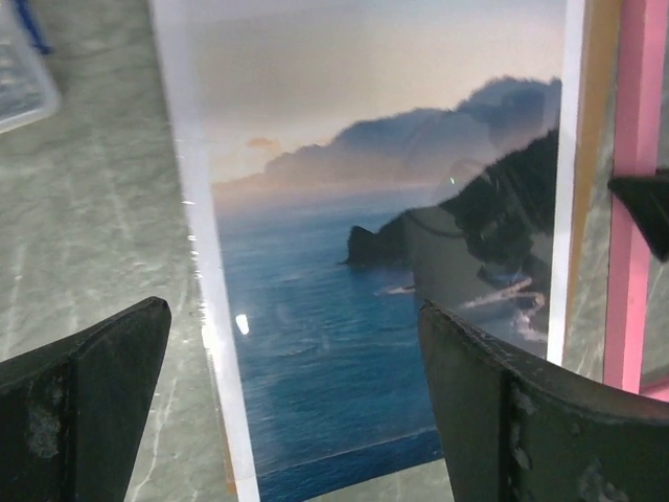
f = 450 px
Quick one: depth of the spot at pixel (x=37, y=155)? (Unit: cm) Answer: 25.2
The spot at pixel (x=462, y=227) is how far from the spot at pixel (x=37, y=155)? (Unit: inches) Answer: 11.4
